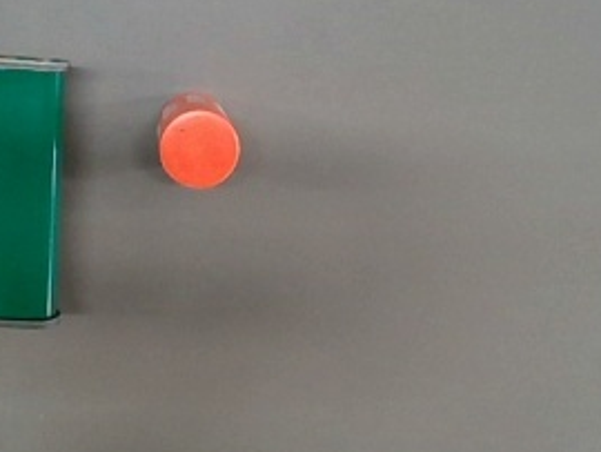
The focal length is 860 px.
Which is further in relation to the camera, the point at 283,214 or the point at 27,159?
the point at 283,214

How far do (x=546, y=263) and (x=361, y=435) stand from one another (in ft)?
0.59

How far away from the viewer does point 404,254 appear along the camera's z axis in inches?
24.01

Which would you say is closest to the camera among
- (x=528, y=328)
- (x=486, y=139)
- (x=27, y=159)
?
(x=27, y=159)

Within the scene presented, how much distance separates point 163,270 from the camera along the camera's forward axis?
1.912ft

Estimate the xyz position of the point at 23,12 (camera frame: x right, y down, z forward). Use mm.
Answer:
(-173, -134, 520)

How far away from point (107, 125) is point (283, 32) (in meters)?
0.13

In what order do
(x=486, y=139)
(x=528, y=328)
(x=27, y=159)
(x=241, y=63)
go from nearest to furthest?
(x=27, y=159) < (x=241, y=63) < (x=486, y=139) < (x=528, y=328)

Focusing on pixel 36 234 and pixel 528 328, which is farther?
pixel 528 328

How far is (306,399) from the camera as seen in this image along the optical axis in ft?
2.06

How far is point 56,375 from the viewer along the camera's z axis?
591mm

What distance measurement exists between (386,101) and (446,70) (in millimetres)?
44

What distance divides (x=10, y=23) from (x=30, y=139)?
3.66 inches

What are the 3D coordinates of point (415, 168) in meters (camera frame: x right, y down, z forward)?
(0.076, -0.039, 0.594)

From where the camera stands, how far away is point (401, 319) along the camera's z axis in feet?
2.04

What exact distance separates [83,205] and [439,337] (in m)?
0.27

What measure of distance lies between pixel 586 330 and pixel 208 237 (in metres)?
0.29

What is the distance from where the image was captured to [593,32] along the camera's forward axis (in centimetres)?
58.9

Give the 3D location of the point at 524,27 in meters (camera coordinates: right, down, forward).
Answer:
(0.145, -0.130, 0.580)

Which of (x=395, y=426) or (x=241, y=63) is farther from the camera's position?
(x=395, y=426)

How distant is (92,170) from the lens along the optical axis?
55.6cm

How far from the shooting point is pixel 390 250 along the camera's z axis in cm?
60.7

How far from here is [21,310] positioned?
505mm
